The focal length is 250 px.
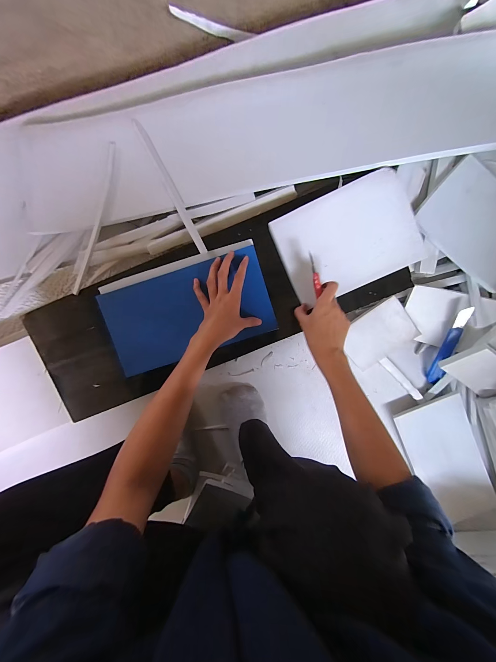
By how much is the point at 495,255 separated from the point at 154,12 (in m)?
0.850

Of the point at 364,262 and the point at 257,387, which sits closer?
the point at 364,262

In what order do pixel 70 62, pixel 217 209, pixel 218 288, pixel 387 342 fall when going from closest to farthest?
1. pixel 218 288
2. pixel 217 209
3. pixel 387 342
4. pixel 70 62

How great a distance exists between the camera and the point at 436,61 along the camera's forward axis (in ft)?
1.448

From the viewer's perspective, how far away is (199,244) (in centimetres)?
43.5

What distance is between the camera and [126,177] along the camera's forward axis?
47.3 centimetres

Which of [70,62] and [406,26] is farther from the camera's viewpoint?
[70,62]

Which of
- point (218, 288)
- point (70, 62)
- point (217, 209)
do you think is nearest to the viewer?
point (218, 288)

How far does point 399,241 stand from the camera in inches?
17.11

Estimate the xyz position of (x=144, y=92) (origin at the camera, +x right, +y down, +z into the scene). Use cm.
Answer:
(-19.2, -44.0, 47.1)

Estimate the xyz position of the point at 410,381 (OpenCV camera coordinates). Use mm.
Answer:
(353, 110, 553)

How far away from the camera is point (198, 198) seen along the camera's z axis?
465 millimetres

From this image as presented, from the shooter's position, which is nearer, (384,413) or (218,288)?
(218,288)

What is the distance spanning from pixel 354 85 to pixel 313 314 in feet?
1.365

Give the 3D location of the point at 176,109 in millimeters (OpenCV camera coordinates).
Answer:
(-127, -395, 455)

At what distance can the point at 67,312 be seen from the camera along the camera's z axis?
48.9 centimetres

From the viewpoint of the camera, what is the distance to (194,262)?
444mm

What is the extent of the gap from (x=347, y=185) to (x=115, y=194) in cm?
41.8

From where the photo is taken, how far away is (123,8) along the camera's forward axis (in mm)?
552

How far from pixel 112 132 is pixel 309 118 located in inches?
14.30

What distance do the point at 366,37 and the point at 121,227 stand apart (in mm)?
593

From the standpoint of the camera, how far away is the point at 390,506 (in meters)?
0.243

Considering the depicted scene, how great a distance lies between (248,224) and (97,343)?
0.385m
